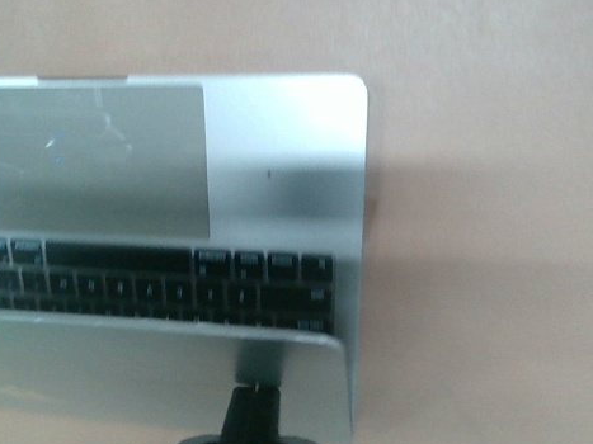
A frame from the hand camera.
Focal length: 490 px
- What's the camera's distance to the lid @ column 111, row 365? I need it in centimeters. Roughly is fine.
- 16 cm
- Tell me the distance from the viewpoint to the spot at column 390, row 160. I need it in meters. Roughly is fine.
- 0.26 m
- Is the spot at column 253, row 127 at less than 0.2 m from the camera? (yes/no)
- No
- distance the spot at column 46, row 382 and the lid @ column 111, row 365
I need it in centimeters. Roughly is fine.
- 4 cm
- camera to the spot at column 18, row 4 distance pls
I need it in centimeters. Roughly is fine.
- 27 cm
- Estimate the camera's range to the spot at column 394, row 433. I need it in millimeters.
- 293 mm
